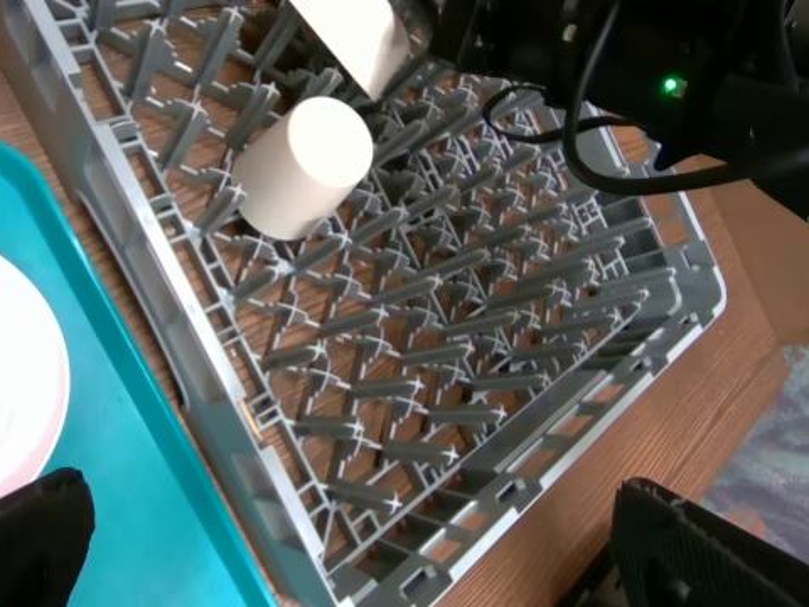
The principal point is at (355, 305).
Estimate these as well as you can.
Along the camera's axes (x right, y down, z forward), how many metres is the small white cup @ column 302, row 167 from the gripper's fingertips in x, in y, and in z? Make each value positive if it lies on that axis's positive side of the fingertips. -0.028, -0.113, 0.221
